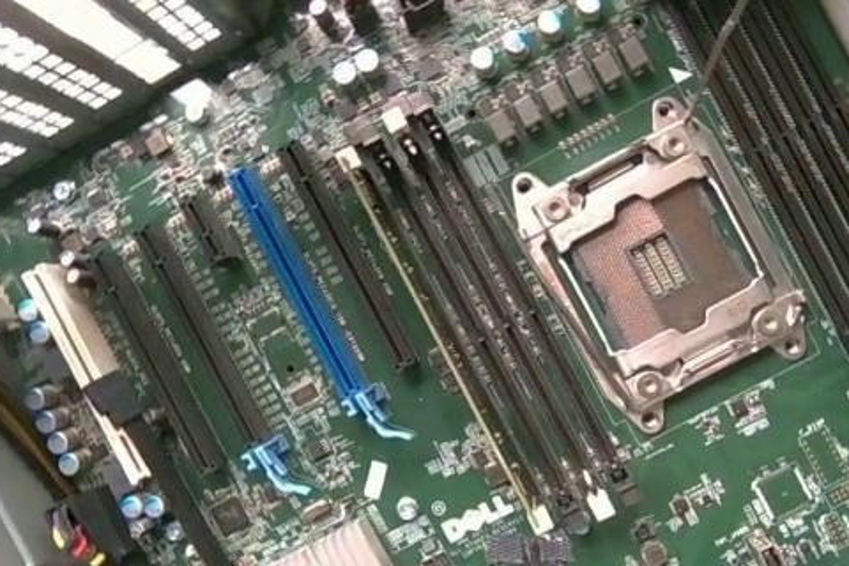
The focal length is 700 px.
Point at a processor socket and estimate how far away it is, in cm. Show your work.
Position in the image: (655, 255)
Opposite edges: (603, 160), (718, 370)
Apparent size = √((718 − 603)² + (370 − 160)²) = 239 px
True size ≈ 8.3 cm
Depth = focal length × true size / apparent size = 700 × 8.3 / 239 = 24.3 cm
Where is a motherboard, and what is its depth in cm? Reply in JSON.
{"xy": [435, 289], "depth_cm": 25.2}
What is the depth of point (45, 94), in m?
0.22
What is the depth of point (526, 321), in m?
0.25
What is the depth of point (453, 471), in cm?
25.5
